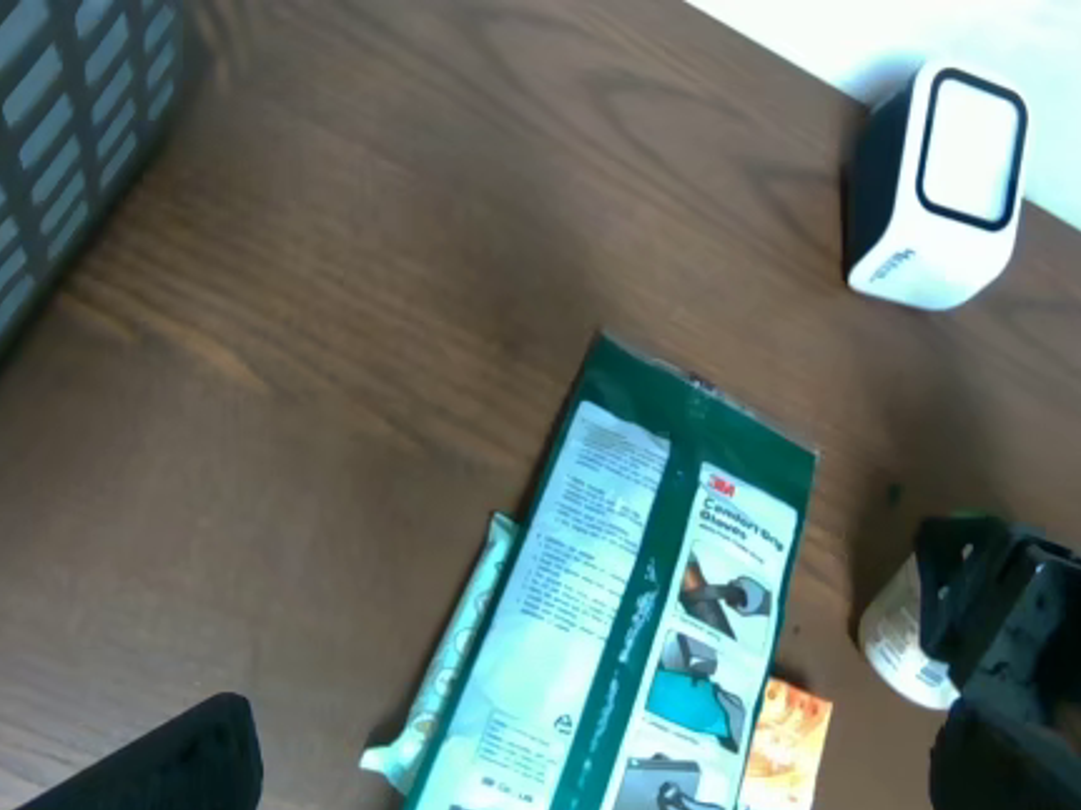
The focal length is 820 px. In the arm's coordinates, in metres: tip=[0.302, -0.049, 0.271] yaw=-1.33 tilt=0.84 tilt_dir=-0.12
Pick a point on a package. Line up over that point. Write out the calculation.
Package: at (570, 803)
Going straight down, the gripper lands at: (338, 716)
Gap right in the picture ≈ 0.088 m
Gap up in the picture ≈ -0.032 m
Picture right, in the arm's axes = (cos(yaw), sin(yaw)) = (cos(-1.33), sin(-1.33)) = (0.238, -0.971)
Picture up, in the arm's axes = (-sin(yaw), cos(yaw)) = (0.971, 0.238)
Move = gap right * picture right + gap up * picture up = 0.088 * (0.238, -0.971) + (-0.032) * (0.971, 0.238) = (-0.010, -0.093) m
Goal = tip + move = (0.302, -0.049) + (-0.010, -0.093) = (0.292, -0.142) m
Length of the move = sqrt((-0.010)^2 + (-0.093)^2) = 0.094 m
Lined up to begin with (within 0.02 m)? 0.094 >= 0.02, so no
